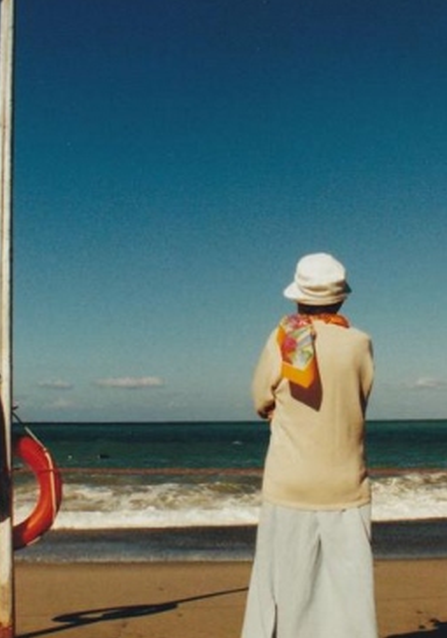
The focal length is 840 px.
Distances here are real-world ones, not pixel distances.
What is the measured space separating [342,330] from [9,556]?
2.48 meters

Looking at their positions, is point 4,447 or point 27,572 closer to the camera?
point 4,447

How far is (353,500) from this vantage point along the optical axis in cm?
373

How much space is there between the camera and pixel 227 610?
6.21 m

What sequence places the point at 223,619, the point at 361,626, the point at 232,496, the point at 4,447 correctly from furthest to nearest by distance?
the point at 232,496 → the point at 223,619 → the point at 4,447 → the point at 361,626

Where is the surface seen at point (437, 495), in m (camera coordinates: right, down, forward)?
(4.11, 3.40, 15.95)

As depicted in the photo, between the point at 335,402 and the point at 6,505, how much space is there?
224 cm

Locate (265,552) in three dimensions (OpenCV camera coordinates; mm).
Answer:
(191, 1063, 3791)

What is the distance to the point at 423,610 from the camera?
6.41m

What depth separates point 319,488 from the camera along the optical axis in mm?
3692

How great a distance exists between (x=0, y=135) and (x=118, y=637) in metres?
3.16

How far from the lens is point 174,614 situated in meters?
6.08

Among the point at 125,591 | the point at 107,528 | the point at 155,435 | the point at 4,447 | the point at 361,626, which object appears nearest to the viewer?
the point at 361,626

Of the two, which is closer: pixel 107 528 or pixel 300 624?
pixel 300 624

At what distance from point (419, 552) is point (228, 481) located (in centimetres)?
886

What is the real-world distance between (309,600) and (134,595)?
3.63 meters

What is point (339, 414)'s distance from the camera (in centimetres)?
373

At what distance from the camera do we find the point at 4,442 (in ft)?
16.0

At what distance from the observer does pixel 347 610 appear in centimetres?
370

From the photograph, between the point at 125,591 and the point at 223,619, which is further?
the point at 125,591

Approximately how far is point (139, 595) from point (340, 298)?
4160 millimetres

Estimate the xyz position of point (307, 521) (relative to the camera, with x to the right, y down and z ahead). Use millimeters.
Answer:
(374, 901, 3708)

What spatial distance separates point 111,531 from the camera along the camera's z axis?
1189cm
